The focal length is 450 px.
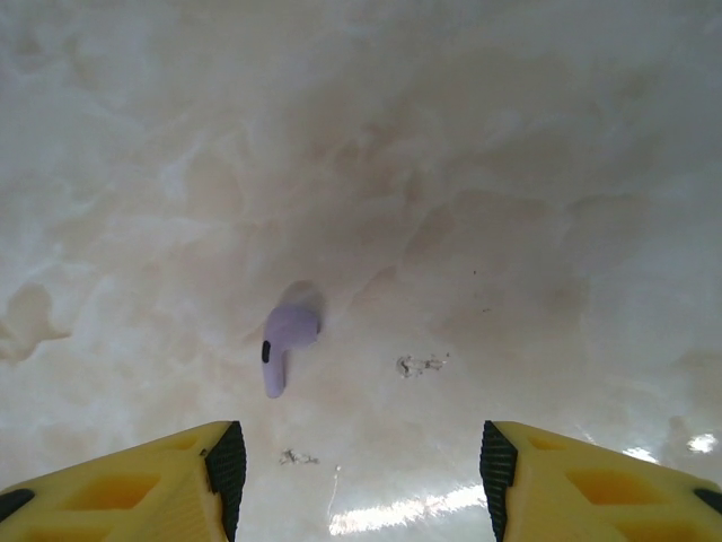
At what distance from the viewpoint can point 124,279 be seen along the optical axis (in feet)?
0.544

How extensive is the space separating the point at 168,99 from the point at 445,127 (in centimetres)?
9.7

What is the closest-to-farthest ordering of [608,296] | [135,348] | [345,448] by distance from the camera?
[608,296] → [345,448] → [135,348]

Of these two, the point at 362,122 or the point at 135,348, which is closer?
the point at 362,122

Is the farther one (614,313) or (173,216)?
(173,216)

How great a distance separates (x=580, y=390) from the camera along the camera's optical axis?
12.4 cm

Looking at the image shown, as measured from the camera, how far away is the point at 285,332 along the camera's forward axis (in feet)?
0.446

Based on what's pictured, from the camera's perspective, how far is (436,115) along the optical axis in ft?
0.424

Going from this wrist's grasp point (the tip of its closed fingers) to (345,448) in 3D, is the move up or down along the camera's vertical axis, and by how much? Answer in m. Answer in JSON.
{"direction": "down", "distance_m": 0.022}

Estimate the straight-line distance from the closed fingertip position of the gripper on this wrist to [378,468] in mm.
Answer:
57

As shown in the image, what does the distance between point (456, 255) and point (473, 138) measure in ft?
0.111

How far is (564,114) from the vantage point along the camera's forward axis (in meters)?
0.120

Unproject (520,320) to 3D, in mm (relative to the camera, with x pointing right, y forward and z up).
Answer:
(46, 128, -13)

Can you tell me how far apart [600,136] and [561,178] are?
0.57 inches

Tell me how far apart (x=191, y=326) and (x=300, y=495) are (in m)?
0.070

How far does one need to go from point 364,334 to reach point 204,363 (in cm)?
6.1

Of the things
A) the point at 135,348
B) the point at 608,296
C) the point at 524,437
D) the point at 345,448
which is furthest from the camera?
the point at 135,348

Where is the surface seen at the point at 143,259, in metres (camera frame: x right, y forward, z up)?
(-0.080, 0.163, 0.006)

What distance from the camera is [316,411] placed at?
0.148 meters

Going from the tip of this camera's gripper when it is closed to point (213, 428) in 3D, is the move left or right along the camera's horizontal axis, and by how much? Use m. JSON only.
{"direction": "left", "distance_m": 0.029}

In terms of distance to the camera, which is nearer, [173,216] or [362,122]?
[362,122]

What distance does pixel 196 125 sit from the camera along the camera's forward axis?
0.152 meters

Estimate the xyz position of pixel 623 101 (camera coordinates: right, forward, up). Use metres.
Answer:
(0.069, 0.116, 0.046)

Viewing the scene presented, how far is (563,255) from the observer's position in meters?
0.123

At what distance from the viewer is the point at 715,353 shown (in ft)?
0.376

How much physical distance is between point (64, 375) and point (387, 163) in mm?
155

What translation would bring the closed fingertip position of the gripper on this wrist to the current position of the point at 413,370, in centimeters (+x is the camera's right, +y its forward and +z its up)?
(1.6, 4.4, 0.6)
